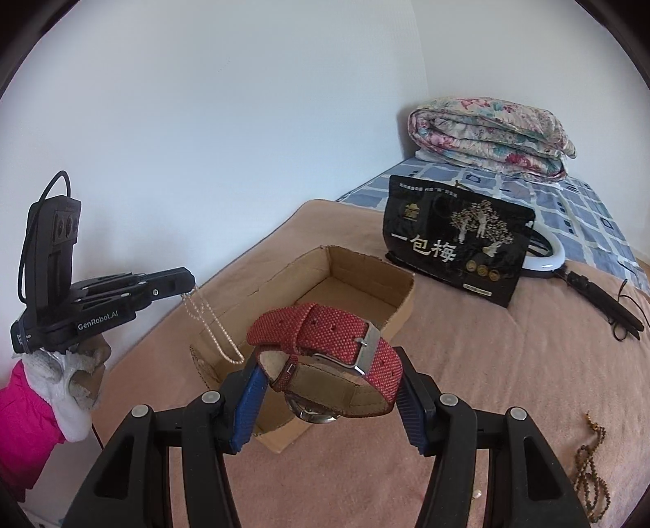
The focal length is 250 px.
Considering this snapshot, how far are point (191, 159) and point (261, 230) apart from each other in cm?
24.3

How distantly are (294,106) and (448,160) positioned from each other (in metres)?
0.717

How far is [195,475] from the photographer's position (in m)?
0.038

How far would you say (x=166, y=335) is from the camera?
14.89 inches

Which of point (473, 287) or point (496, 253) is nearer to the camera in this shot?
point (496, 253)

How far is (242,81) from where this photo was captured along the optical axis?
1.366ft

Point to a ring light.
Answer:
[549,256]

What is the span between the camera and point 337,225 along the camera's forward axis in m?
0.569

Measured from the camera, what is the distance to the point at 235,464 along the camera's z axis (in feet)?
0.647

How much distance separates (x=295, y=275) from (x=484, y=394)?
304 mm

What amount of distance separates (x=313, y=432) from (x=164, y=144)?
0.497m

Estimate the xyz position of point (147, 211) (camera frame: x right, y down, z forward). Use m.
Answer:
(-0.314, -0.099, 0.364)

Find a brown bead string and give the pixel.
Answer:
[591,481]

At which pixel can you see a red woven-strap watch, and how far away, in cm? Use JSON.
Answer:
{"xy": [324, 333], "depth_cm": 7.5}

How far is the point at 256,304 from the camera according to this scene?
1.105ft

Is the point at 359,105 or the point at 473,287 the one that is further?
the point at 359,105

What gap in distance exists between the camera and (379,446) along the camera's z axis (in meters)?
0.198

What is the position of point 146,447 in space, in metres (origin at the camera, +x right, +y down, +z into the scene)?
(-0.050, 0.050, 0.043)

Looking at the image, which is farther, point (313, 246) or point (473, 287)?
point (313, 246)

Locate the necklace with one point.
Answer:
(210, 326)

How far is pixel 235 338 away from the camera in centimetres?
32.1
